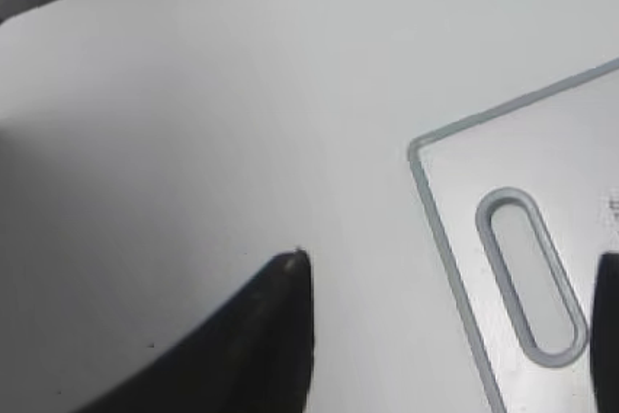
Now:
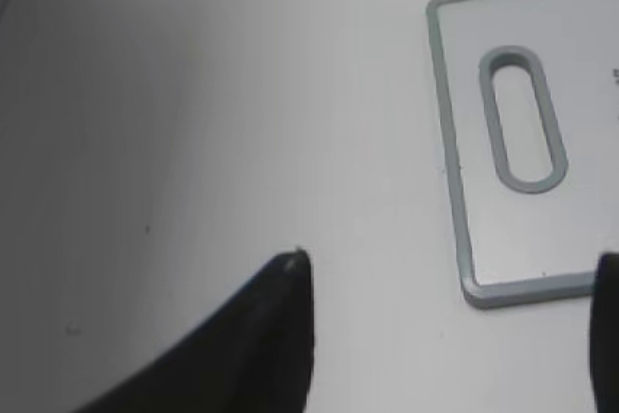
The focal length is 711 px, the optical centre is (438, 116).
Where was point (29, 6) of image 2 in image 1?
[0, 223]
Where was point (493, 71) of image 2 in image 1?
[490, 220]
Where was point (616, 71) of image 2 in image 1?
[612, 203]
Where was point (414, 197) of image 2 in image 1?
[447, 386]
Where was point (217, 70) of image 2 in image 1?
[215, 269]
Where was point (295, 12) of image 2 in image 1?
[275, 178]
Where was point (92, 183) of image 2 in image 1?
out of view
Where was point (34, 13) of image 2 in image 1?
[8, 231]
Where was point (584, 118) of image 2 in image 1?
[592, 264]
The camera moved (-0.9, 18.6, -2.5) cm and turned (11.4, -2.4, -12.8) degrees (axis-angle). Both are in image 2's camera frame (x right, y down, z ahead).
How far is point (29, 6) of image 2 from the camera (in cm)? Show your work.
Match in image 1: (0, 223)
Lens distortion: too large to triangulate
Estimated depth: about 52.0 cm
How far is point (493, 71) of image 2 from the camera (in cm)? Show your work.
Match in image 1: (490, 220)
Lens distortion: small
Without the rotation = (490, 220) rotated by (-11.4, 2.4, 12.8) degrees = (481, 383)
Parallax in y = 383 - 71 = 312 px
Pixels from centre = 383 - 116 = 267 px
Depth = (focal length * move down - pixels from centre * move ahead) / parallax = (711 * 18.6 - 267 * (-2.5)) / 312 = (13224.6 - (-667.5)) / 312 = 13892.1 / 312 = 44.5 cm
